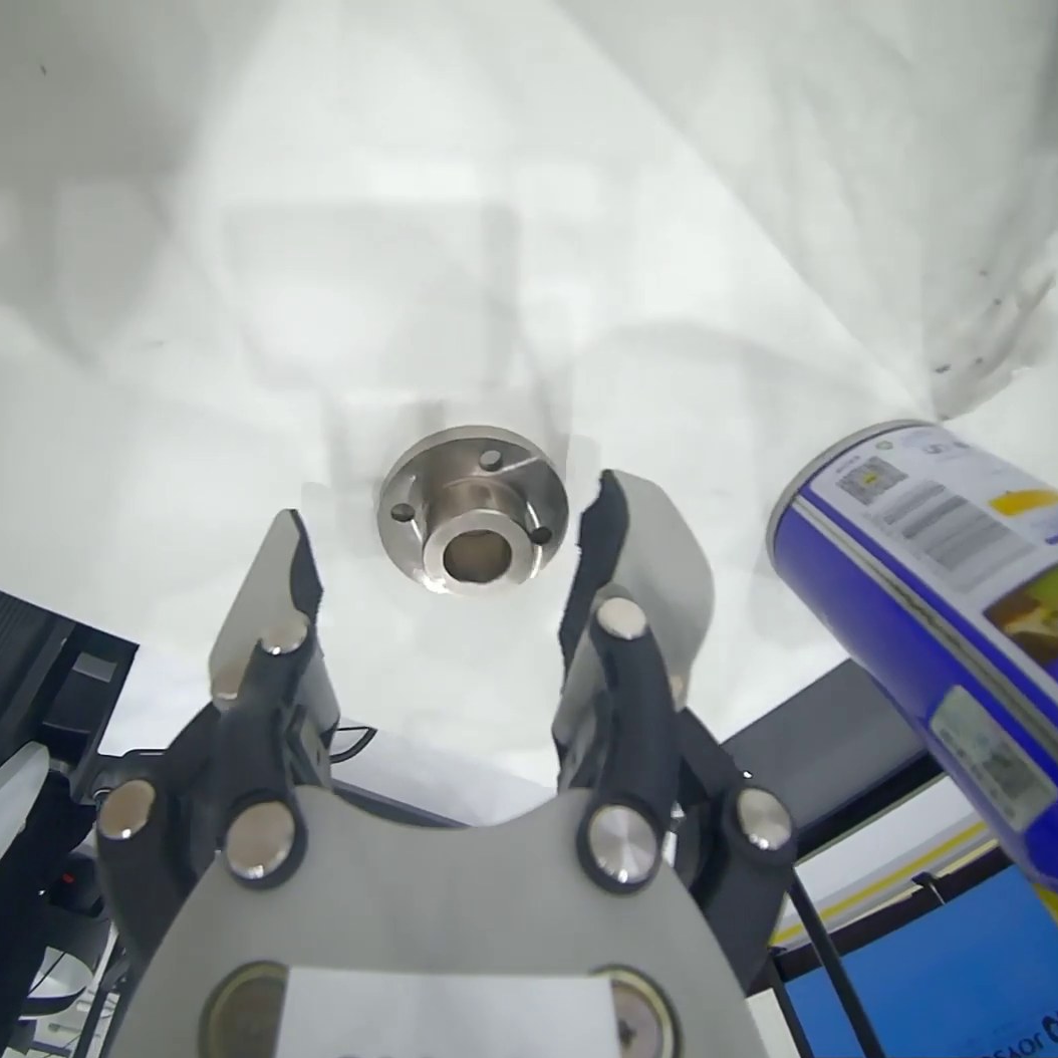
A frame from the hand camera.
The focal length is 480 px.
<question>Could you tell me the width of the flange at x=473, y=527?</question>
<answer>2.1 inches</answer>
